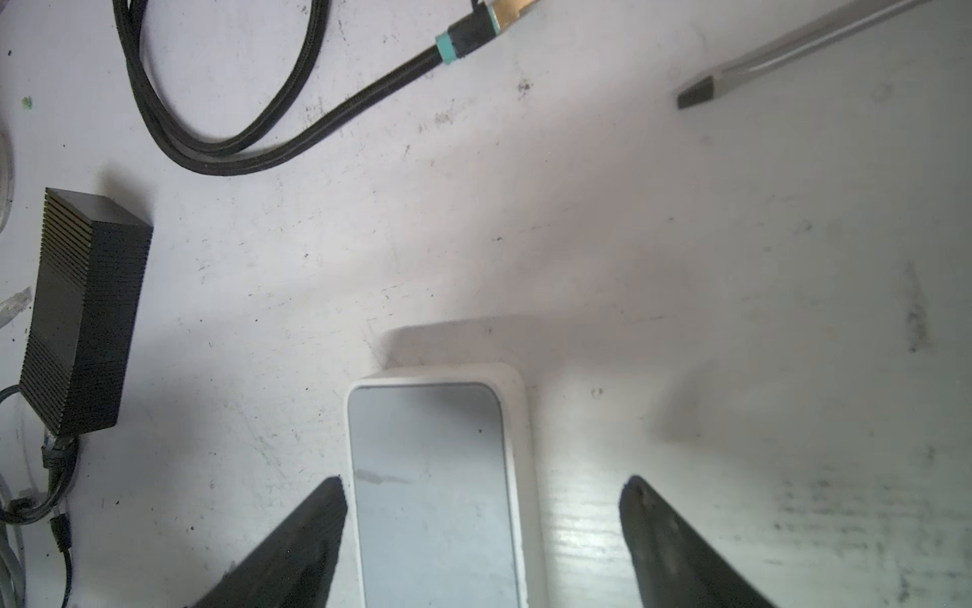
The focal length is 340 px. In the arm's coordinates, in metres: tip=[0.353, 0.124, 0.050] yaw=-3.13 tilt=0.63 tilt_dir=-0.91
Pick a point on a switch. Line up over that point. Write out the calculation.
Switch: at (437, 474)
Spot straight below the gripper: (503, 467)
Error right in the picture ≈ -0.025 m
Error up in the picture ≈ -0.007 m
Picture right, in the arm's axes = (cos(yaw), sin(yaw)) = (cos(-3.13), sin(-3.13)) = (-1.000, -0.012)
Picture up, in the arm's axes = (-sin(yaw), cos(yaw)) = (0.012, -1.000)
Move = error right × picture right + error up × picture up = -0.025 × (-1.000, -0.012) + (-0.007) × (0.012, -1.000) = (0.025, 0.007) m
Goal = tip + move = (0.353, 0.124) + (0.025, 0.007) = (0.378, 0.131) m
Distance to move = √(0.025² + 0.007²) = 0.026 m
Lined up before the move (within 0.02 m)? 0.026 ≥ 0.02, so no
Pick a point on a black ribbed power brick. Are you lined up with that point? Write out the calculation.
Black ribbed power brick: at (83, 315)
Spot straight below the gripper: (503, 467)
Error right in the picture ≈ -0.272 m
Error up in the picture ≈ 0.043 m
Picture right, in the arm's axes = (cos(yaw), sin(yaw)) = (cos(-3.13), sin(-3.13)) = (-1.000, -0.012)
Picture up, in the arm's axes = (-sin(yaw), cos(yaw)) = (0.012, -1.000)
Move = error right × picture right + error up × picture up = -0.272 × (-1.000, -0.012) + 0.043 × (0.012, -1.000) = (0.273, -0.040) m
Goal = tip + move = (0.353, 0.124) + (0.273, -0.040) = (0.626, 0.084) m
Distance to move = √(0.273² + (-0.040)²) = 0.276 m
Lined up (within 0.02 m)? 0.276 ≥ 0.02, so no
